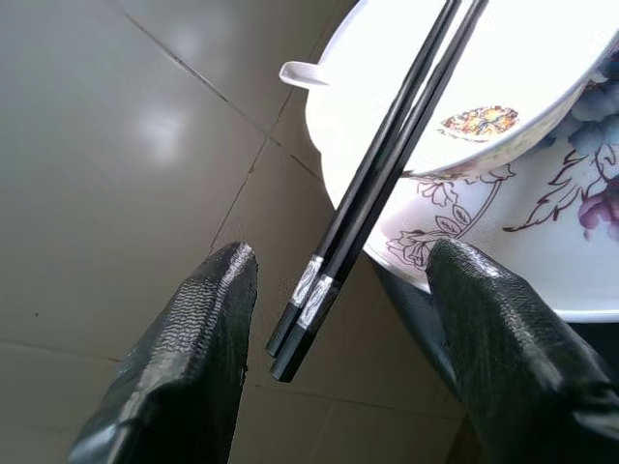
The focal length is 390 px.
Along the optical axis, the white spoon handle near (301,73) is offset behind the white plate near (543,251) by 6 cm.
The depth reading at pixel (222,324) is 7 cm.
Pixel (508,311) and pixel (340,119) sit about 16 cm from each other.
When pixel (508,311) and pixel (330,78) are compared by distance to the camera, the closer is pixel (508,311).
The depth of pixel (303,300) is 12 cm.
